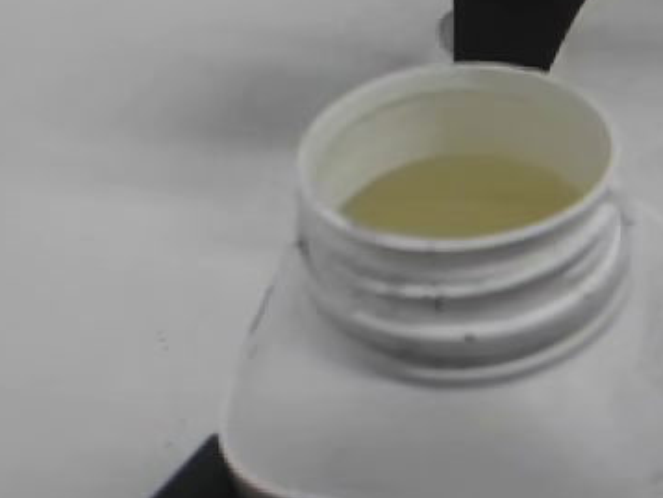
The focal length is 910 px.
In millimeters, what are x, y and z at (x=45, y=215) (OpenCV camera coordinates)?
(-86, -10, 288)

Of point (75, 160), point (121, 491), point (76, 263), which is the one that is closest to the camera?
point (121, 491)

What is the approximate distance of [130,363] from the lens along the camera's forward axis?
9.50 inches

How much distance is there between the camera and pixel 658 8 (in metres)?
0.33

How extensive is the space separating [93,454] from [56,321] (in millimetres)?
48

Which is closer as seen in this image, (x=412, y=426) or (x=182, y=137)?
(x=412, y=426)

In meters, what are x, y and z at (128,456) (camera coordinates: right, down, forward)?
(-0.047, 0.048, 0.220)

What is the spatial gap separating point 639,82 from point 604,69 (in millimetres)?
14

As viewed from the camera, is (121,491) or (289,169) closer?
(121,491)

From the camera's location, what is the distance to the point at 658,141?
0.28m

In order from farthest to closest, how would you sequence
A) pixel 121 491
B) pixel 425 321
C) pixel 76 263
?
pixel 76 263 → pixel 121 491 → pixel 425 321

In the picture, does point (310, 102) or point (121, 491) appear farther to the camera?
point (310, 102)

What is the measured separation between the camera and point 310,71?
12.92 inches

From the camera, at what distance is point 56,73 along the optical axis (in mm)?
348

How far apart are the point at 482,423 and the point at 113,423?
0.483 feet

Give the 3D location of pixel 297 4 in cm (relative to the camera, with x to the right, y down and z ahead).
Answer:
(-1.3, -9.7, 36.5)

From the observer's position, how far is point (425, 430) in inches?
3.96

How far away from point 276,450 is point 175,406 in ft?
0.42

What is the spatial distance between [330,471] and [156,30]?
29.0 centimetres

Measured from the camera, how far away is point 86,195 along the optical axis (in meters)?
0.29

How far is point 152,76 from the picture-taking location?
33.8cm

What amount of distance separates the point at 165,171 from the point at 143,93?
47mm

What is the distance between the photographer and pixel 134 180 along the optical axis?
29.6 centimetres
